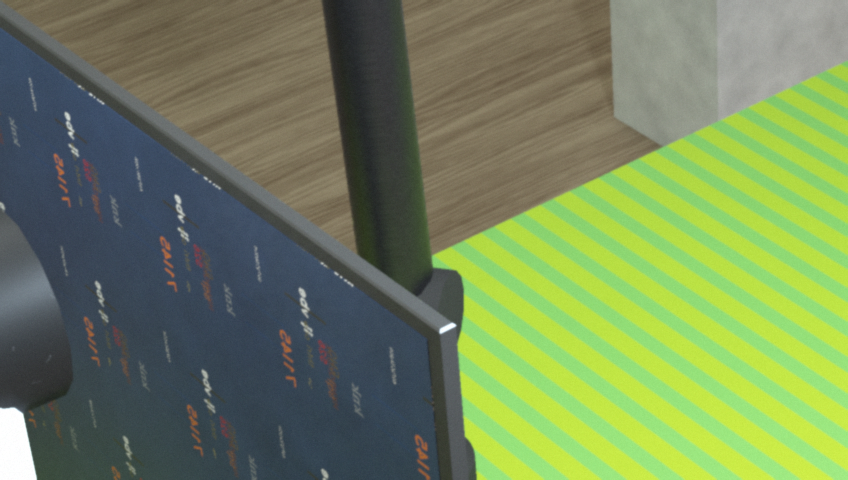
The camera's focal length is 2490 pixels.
**Question:** Find the distance between the point at (696, 17) and the camera.
(A) 10.4 ft
(B) 18.0 ft
**Answer:** A

**Question:** What's the depth of the point at (350, 331) in this frame?
(A) 1.2 ft
(B) 3.4 ft
(C) 1.7 ft
(D) 2.4 ft
**Answer:** B

**Question:** How far does the camera sit from the point at (477, 319)?
(A) 3.2 ft
(B) 20.4 ft
(C) 11.1 ft
(D) 6.0 ft
**Answer:** D

**Question:** Depth to the point at (281, 306), please.
(A) 1.6 ft
(B) 3.6 ft
**Answer:** B

**Question:** Has the point at (625, 275) got more than 9.5 ft of space between it and the camera?
(A) No
(B) Yes
**Answer:** A

**Question:** Estimate depth: the point at (31, 152).
(A) 1.1 ft
(B) 2.2 ft
(C) 0.6 ft
(D) 4.2 ft
**Answer:** D

**Question:** Checking: how far is the point at (100, 163) from my camera right now?
(A) 3.9 ft
(B) 5.9 ft
**Answer:** A

